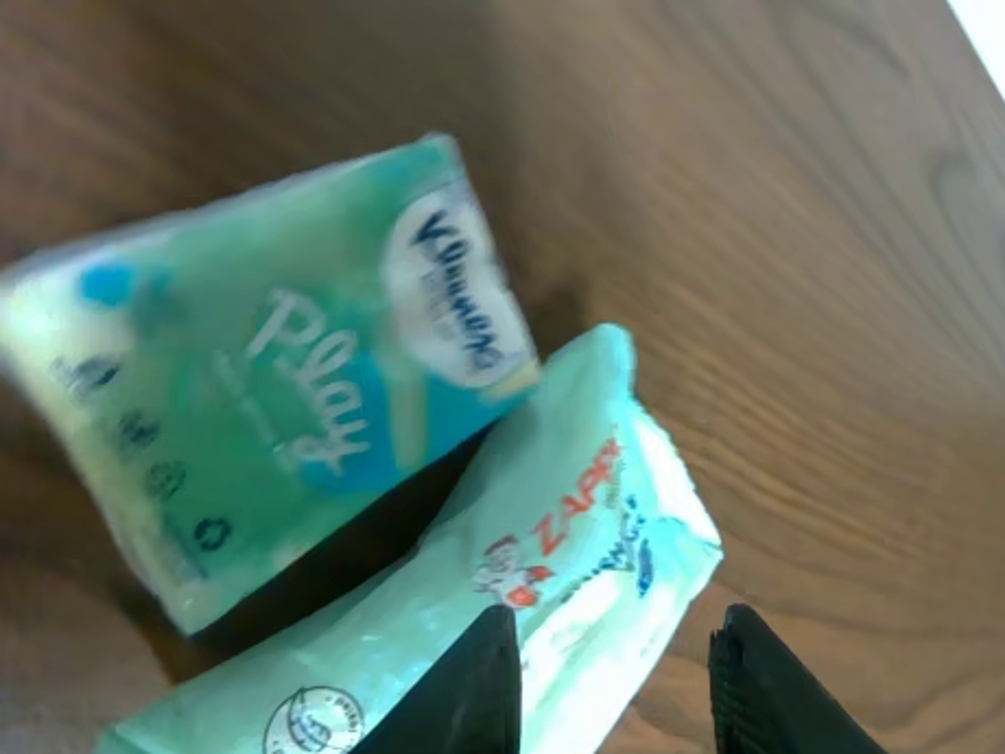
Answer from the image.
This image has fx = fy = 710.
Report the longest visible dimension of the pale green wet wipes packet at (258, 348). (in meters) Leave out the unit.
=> 0.071
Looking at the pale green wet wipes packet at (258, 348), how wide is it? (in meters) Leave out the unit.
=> 0.049
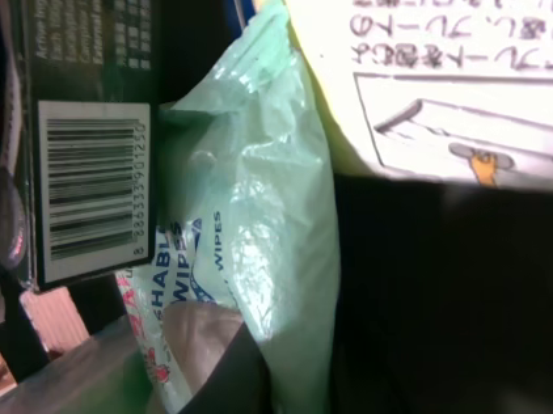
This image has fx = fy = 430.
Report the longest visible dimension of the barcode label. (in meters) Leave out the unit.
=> 0.031
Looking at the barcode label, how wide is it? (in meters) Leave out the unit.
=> 0.018
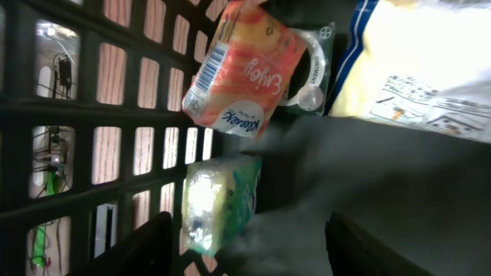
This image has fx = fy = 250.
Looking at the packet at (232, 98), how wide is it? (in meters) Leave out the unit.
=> 0.053
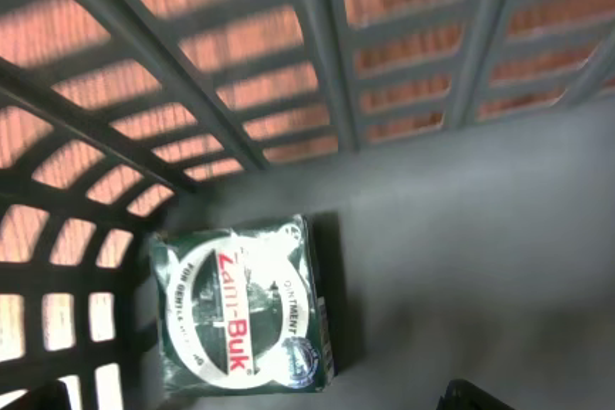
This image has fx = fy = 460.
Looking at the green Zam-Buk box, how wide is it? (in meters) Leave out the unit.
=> 0.063
